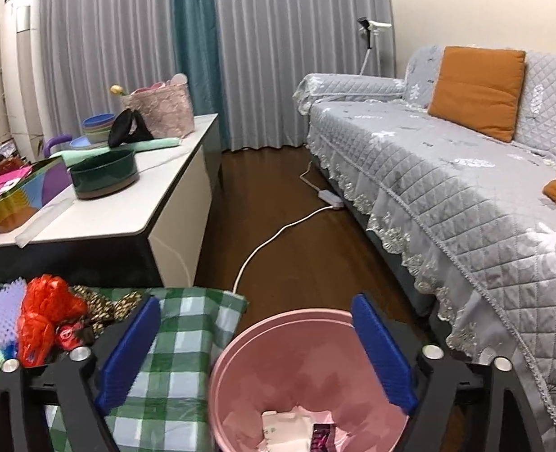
**Question:** Distance of the spot at (207,408) from the lens?
**Answer:** It's about 8.8 inches away.

**Question:** Distance of the spot at (228,39) from the lens?
**Answer:** It's about 66.4 inches away.

**Question:** Distance of the spot at (55,411) from the lens?
**Answer:** It's about 7.0 inches away.

**Question:** Distance of the spot at (343,429) from the lens?
**Answer:** It's about 16.1 inches away.

**Question:** Distance of the spot at (371,70) from the lens?
**Answer:** It's about 71.1 inches away.

**Question:** Distance of the spot at (51,40) from the lens?
**Answer:** It's about 51.6 inches away.

